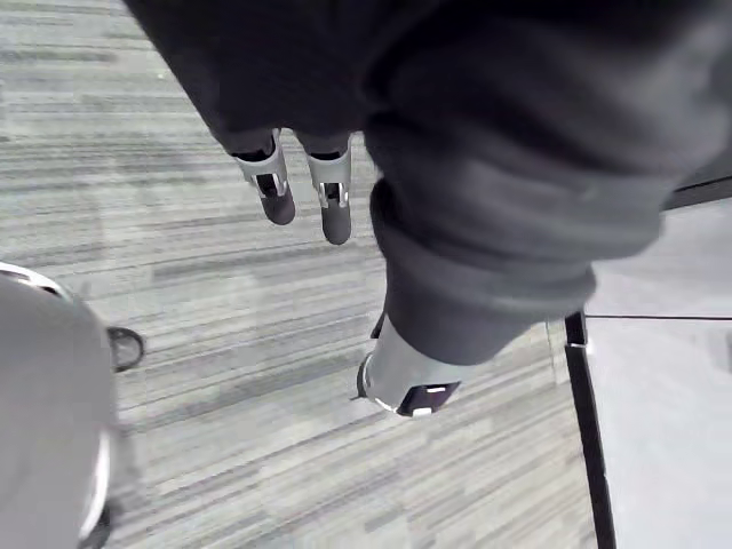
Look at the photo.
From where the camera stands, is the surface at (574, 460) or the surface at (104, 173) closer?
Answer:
The surface at (104, 173)
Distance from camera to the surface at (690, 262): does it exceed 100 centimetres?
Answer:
No
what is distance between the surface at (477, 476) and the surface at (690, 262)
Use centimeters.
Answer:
63 centimetres
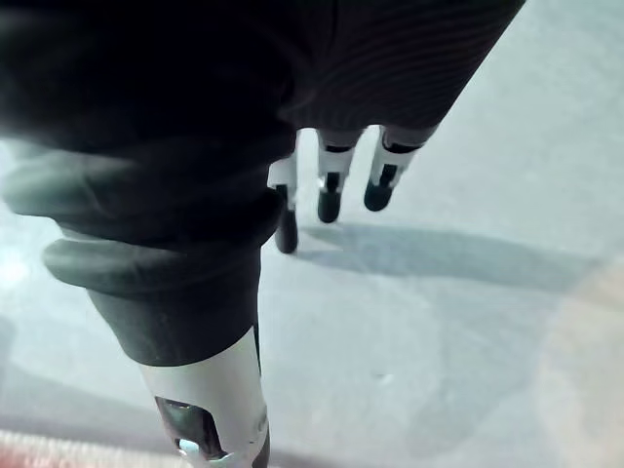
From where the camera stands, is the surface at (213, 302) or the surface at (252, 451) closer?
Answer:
The surface at (213, 302)
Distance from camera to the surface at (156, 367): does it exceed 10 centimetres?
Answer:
No
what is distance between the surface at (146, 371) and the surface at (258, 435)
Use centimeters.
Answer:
5 centimetres
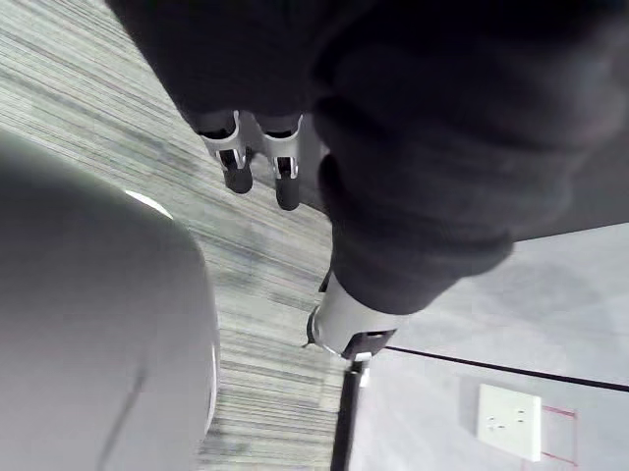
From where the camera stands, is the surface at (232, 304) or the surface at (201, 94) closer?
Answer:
The surface at (201, 94)
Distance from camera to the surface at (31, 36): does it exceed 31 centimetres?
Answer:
Yes
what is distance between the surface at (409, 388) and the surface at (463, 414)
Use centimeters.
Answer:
12 centimetres
